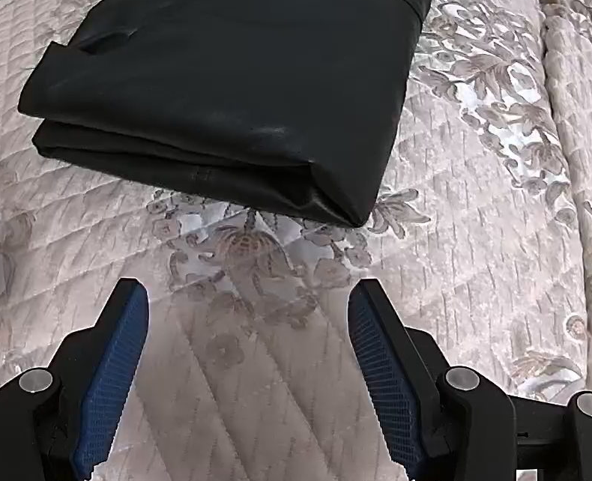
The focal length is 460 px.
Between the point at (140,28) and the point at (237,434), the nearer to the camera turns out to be the point at (237,434).
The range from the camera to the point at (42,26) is 386 millimetres.
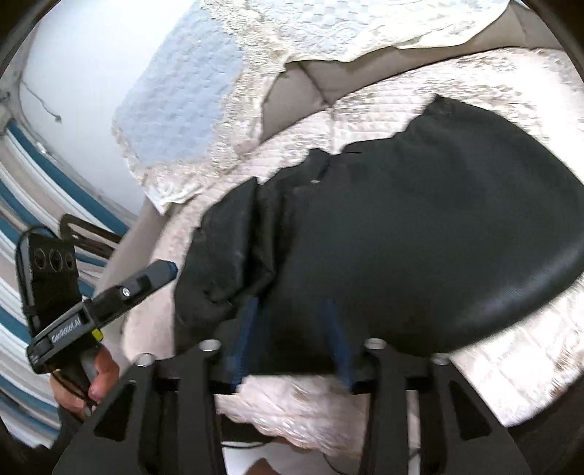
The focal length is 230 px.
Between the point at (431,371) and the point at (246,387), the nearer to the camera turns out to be the point at (431,371).
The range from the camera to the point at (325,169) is 292 millimetres.
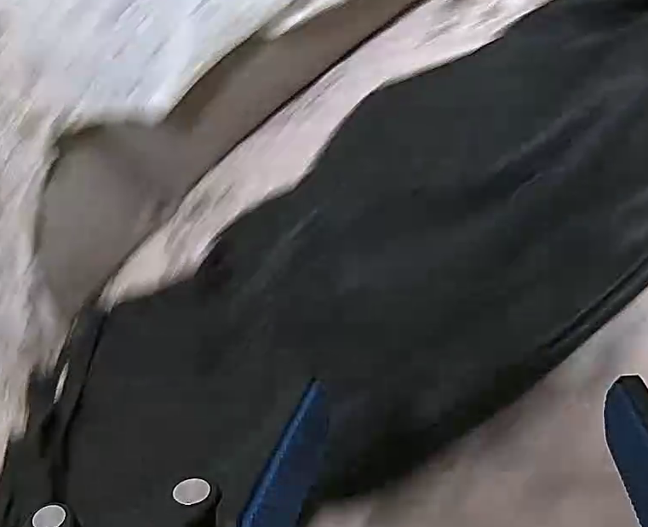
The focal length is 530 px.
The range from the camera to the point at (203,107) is 452 millimetres.
